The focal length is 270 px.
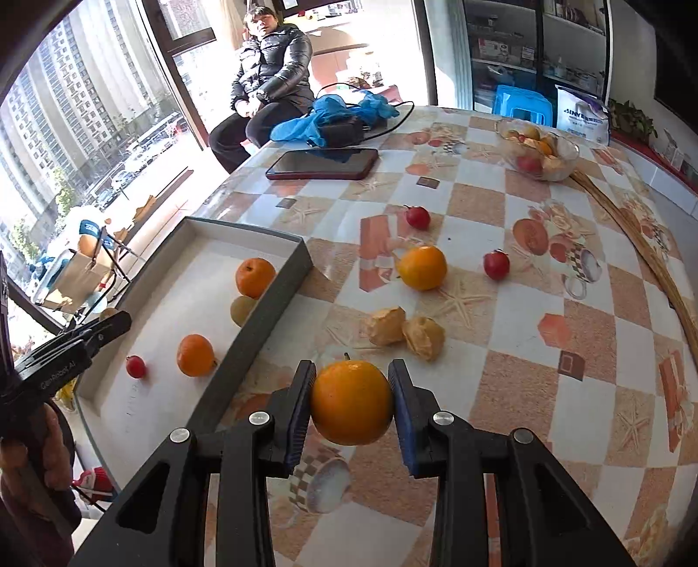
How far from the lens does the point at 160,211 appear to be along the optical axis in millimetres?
1415

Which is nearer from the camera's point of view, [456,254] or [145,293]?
[456,254]

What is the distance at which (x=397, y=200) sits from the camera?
27.5 centimetres

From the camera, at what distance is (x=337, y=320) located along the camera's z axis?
0.689ft

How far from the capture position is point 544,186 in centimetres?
25.4

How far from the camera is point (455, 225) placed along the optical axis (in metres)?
0.242

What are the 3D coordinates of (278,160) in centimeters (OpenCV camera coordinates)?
(-11.6, -21.8, 37.7)

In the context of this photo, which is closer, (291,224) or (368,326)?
(368,326)

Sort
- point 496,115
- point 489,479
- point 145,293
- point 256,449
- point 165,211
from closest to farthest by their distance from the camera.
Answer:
point 256,449
point 489,479
point 145,293
point 496,115
point 165,211

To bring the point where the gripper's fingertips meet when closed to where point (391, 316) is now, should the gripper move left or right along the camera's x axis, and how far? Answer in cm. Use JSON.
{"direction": "right", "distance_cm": 2.5}

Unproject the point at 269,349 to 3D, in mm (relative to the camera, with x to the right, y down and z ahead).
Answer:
(-67, 41, 209)

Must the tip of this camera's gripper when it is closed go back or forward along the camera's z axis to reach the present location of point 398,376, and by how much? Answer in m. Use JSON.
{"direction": "back", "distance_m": 0.029}

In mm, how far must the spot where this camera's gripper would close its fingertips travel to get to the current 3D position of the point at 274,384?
91

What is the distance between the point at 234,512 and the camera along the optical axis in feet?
0.133

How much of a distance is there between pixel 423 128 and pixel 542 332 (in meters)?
0.372

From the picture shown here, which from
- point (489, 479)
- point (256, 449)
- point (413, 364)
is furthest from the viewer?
point (413, 364)

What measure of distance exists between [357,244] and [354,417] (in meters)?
0.188

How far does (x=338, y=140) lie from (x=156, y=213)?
1680mm

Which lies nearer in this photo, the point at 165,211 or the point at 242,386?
the point at 242,386

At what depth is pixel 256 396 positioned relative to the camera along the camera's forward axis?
18.8 centimetres

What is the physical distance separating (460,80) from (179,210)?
193.6cm

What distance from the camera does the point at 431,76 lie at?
0.984 m

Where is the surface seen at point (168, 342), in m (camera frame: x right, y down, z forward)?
(-0.188, 0.045, 0.227)

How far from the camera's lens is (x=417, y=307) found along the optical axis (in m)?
0.203

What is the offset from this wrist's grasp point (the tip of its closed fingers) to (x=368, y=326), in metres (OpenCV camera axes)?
(0.010, -0.017, 0.053)

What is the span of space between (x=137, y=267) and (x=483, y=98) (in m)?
2.319

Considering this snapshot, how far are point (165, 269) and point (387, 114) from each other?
1.357 feet
